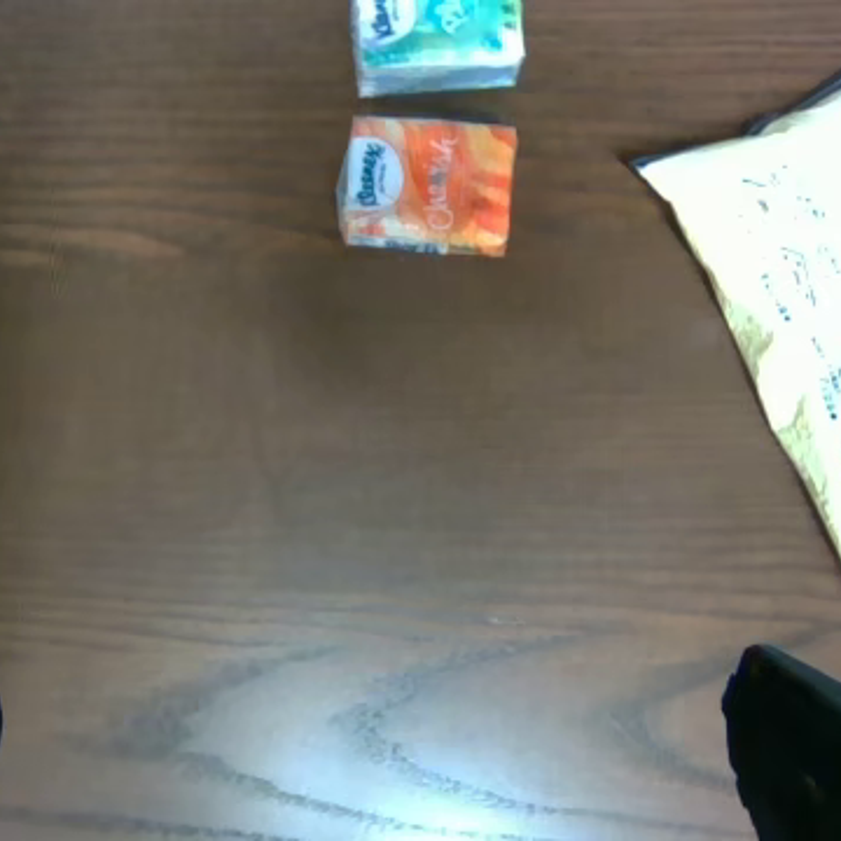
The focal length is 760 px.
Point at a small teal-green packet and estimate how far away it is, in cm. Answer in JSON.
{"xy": [433, 45], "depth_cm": 33.3}
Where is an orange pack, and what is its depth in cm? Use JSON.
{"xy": [428, 167], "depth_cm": 32.8}
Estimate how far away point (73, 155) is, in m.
0.365
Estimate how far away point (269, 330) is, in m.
0.351
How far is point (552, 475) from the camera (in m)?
0.337
